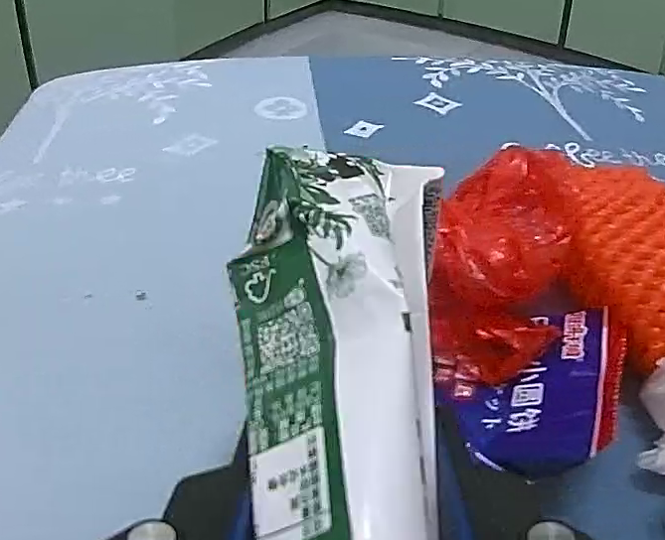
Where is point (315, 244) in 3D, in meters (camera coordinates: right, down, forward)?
(-0.003, -0.005, 0.118)

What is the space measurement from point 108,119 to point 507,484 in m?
0.367

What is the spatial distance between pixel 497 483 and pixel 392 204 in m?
0.065

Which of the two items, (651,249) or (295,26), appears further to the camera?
(295,26)

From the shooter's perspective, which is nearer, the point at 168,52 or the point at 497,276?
the point at 497,276

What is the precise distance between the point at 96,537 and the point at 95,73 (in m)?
0.387

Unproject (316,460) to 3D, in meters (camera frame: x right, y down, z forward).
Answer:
(-0.003, 0.030, 0.093)

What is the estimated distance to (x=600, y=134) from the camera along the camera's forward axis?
376 mm

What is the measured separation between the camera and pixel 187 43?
1.721 meters

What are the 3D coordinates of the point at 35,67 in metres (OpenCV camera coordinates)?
(-0.737, -0.500, 1.326)

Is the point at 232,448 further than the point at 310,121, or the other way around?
the point at 310,121

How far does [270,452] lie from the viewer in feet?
0.322

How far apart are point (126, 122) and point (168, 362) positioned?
0.215 metres

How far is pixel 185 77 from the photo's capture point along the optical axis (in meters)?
0.430

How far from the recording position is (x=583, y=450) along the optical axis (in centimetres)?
15.9

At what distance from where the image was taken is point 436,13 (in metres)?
2.120

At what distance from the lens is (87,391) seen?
21.1 cm

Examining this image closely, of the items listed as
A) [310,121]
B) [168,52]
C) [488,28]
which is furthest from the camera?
[488,28]

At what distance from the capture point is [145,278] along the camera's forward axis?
0.857 ft

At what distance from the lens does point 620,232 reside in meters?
0.216

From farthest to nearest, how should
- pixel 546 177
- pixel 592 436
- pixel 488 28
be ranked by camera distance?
pixel 488 28 > pixel 546 177 > pixel 592 436

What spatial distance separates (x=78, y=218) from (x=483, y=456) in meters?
0.229

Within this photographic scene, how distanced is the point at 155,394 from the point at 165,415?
1.1 cm
